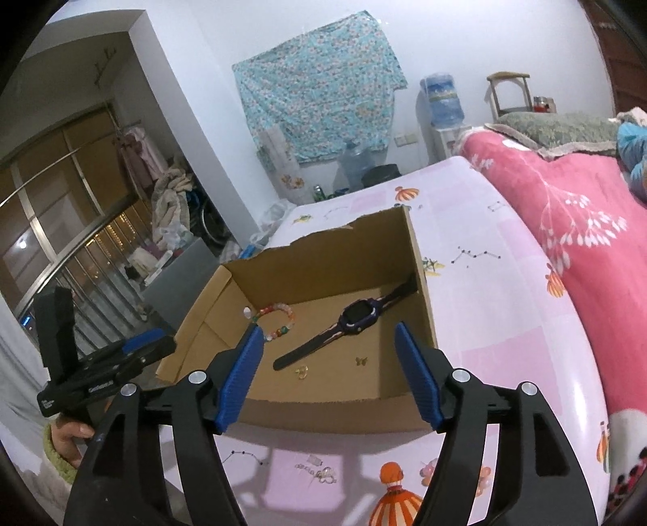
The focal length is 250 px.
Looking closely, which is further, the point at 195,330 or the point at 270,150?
the point at 270,150

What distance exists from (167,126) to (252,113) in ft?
3.20

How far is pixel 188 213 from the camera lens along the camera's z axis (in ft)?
5.62

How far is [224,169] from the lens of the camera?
5.090 feet

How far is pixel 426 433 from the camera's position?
17.7cm

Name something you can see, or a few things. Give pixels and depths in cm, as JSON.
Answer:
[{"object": "gold butterfly charm", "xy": [361, 361], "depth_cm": 27.0}, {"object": "pink patterned sheet", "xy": [506, 324], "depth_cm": 21.4}]

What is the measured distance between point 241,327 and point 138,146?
2.40 meters

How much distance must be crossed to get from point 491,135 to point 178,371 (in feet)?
2.78

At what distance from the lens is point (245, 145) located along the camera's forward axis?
1.77 meters

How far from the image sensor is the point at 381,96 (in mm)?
1526

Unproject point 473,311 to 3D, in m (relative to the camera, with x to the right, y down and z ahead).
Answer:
(0.165, 0.053, 0.253)

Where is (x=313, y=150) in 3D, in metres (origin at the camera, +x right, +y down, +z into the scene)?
(-0.148, -0.958, 1.911)

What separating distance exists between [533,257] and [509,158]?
0.982 ft

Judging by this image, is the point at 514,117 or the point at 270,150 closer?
the point at 514,117

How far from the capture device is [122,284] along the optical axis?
180.4cm

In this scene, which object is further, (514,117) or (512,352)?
(514,117)

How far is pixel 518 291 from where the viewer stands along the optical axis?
8.98 inches

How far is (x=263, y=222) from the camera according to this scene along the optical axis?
183.8 cm
